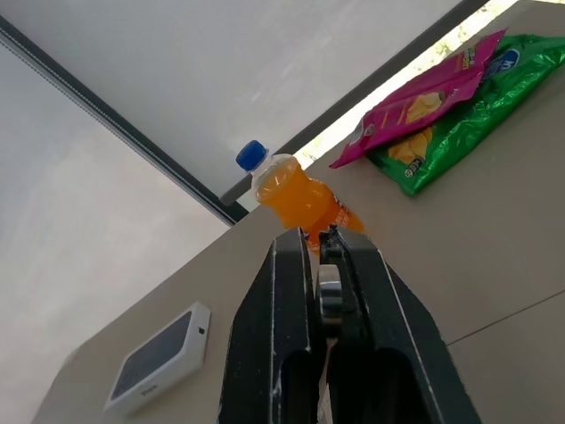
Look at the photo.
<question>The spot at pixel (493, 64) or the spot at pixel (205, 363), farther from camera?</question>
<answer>spot at pixel (205, 363)</answer>
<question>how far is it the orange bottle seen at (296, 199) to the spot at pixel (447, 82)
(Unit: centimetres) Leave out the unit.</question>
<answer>21.9</answer>
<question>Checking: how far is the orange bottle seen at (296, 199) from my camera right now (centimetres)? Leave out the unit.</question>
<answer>34.3</answer>
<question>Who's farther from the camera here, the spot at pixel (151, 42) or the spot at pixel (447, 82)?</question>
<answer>spot at pixel (151, 42)</answer>
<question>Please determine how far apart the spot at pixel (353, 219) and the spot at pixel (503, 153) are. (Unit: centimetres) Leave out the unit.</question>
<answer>14.9</answer>
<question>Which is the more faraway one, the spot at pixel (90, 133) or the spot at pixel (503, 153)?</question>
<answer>spot at pixel (90, 133)</answer>
